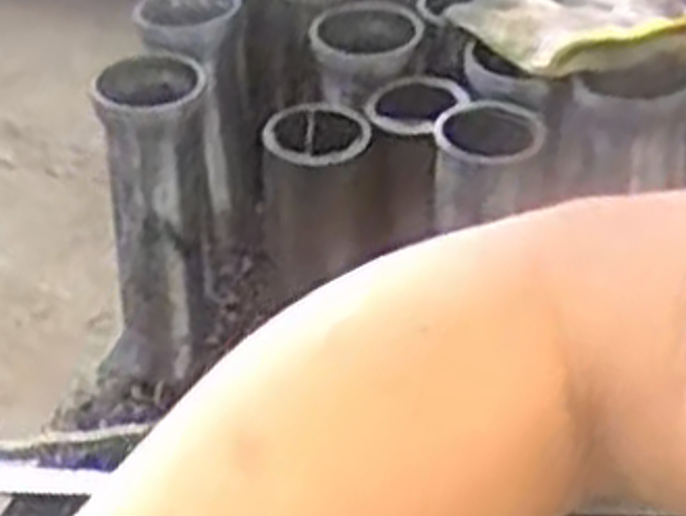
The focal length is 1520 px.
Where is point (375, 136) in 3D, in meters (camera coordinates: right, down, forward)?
(0.016, -0.060, 0.757)

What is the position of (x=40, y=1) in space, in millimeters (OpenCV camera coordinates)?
(-568, -484, 2817)

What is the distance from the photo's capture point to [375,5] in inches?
32.19

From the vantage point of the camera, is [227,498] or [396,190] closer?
[227,498]

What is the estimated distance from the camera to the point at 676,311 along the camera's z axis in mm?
354

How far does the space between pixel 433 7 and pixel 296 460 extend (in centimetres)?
47.6

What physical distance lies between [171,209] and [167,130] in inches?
1.90

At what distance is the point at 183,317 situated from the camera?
818 millimetres

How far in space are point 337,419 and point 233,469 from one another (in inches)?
1.14

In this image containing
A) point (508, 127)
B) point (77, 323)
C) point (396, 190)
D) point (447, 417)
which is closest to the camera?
point (447, 417)

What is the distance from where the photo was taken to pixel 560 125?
69.9cm

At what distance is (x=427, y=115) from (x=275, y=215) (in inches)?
4.31

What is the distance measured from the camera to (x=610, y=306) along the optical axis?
1.237ft

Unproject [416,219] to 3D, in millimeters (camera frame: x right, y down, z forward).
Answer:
(37, -20, 794)

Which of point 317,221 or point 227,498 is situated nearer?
point 227,498

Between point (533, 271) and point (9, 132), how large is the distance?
2251 millimetres

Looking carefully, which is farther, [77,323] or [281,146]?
[77,323]

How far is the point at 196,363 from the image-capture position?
835 millimetres

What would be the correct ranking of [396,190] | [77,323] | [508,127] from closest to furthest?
[508,127]
[396,190]
[77,323]

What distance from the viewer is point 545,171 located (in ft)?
2.32

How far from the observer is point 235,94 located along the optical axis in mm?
817

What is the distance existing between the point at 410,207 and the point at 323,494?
41.8 centimetres

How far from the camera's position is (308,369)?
0.38 m
